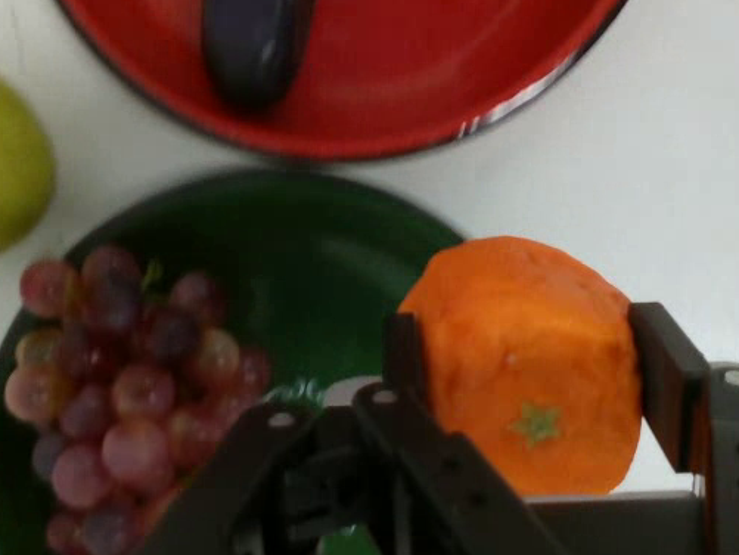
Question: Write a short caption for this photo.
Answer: Gripper holding an orange fruit

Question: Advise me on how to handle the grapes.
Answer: Lift gently, without squeezing

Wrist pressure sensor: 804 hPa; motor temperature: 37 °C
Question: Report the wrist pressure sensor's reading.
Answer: The wrist pressure sensor reads 804 hPa.

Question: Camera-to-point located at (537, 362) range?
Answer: 17.4 cm

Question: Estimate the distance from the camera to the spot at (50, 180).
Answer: 33.9 cm

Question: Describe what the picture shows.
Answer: A black robotic gripper holds an orange fruit beside a green plate with a bunch of grapes, with a red dish holding a dark object above and part of a yellow-green item at the left edge.

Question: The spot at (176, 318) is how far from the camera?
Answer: 30.5 cm

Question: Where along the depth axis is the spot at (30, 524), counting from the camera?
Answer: 33.2 cm

